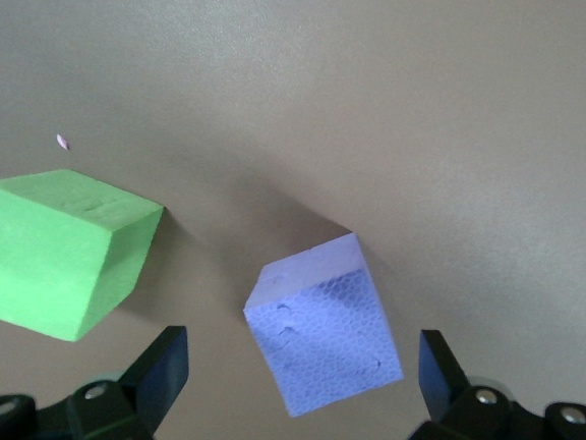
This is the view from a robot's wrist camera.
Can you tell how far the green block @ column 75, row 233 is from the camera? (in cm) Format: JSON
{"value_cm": 17.0}
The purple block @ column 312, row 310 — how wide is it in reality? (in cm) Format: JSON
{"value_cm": 5.8}
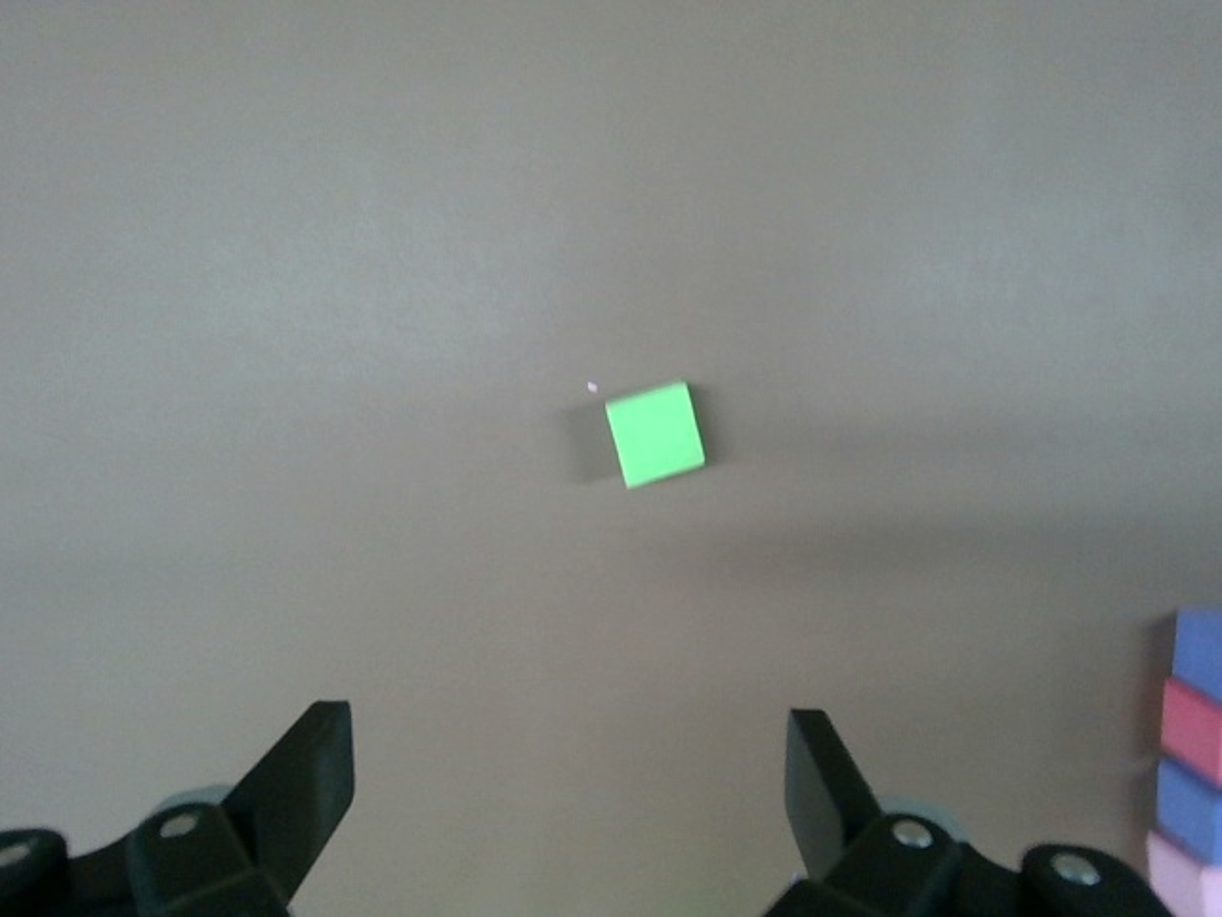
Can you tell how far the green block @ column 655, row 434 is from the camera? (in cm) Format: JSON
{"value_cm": 52.7}
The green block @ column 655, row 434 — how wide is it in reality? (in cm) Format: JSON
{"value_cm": 6.0}
